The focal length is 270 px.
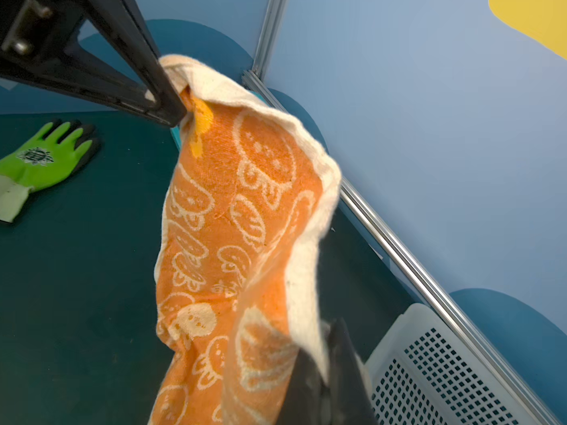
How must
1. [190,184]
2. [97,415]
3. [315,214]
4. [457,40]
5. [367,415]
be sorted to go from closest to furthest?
[367,415] < [315,214] < [190,184] < [97,415] < [457,40]

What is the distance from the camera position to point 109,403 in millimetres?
369

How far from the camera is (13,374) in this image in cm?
36.2

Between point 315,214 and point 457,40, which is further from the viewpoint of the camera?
point 457,40

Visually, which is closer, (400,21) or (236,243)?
(236,243)

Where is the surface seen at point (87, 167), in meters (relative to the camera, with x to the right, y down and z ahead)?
(-0.380, -0.086, 0.567)

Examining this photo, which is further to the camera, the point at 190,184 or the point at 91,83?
the point at 190,184

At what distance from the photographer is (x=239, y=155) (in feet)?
0.520

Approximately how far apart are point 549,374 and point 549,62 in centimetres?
47.4

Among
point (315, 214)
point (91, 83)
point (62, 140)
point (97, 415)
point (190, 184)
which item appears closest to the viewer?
point (315, 214)

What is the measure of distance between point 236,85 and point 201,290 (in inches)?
7.14

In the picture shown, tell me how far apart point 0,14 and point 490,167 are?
1.839 feet

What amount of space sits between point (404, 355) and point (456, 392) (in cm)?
9.0

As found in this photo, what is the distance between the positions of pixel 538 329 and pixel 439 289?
0.158m

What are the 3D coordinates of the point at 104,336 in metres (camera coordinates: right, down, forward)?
(-0.240, 0.156, 0.409)

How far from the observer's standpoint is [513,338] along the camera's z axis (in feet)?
1.526

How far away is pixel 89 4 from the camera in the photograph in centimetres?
11.8

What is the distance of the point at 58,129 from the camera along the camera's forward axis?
565mm

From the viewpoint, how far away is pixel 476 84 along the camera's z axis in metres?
0.408

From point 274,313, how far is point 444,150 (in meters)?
0.513

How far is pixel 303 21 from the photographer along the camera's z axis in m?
0.666

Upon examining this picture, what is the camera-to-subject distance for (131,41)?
132 millimetres

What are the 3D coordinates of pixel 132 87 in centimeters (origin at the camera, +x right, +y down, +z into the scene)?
(-8.8, -6.9, 16.4)
